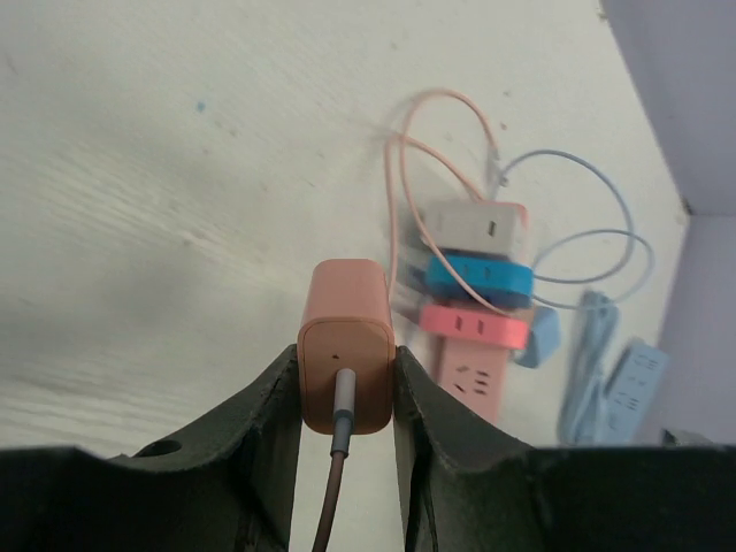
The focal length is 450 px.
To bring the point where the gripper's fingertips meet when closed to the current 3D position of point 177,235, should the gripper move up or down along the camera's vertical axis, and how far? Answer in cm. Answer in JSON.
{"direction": "up", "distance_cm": 4.5}

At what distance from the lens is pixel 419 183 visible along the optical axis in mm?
306

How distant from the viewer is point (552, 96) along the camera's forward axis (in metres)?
0.410

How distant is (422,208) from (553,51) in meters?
0.224

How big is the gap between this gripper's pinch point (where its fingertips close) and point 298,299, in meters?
0.110

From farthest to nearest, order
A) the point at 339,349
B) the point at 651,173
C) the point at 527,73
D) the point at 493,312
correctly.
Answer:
the point at 651,173, the point at 527,73, the point at 493,312, the point at 339,349

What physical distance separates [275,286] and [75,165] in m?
0.105

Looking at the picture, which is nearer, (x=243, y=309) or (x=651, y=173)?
(x=243, y=309)

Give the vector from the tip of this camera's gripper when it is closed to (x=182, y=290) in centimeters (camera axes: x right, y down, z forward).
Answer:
(-8.2, -1.9, 6.0)

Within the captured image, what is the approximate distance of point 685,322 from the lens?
2.407 feet

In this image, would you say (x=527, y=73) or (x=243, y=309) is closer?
(x=243, y=309)

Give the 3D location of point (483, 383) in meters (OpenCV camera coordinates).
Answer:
(0.069, 0.066, 0.286)

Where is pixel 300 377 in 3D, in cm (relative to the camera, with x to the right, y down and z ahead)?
(-2.2, 2.8, 12.9)

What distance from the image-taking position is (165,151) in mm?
197

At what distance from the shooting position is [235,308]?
227mm

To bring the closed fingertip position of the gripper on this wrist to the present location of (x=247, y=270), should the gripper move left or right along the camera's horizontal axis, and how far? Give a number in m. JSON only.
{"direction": "left", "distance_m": 0.057}

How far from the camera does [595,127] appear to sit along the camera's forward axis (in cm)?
47.4

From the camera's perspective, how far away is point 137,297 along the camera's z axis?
196 mm

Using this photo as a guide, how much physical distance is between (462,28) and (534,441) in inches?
15.27

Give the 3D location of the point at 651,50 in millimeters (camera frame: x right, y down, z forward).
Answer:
(317, -264, 509)

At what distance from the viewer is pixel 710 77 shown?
51.6 centimetres

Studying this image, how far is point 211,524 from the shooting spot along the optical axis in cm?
6.1

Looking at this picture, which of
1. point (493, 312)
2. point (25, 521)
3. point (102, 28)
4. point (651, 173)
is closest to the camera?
point (25, 521)

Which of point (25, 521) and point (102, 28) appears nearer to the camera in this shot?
point (25, 521)

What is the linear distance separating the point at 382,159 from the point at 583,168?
0.285 metres

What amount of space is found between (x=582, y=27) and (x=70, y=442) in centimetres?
51.9

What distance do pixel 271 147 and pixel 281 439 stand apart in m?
0.165
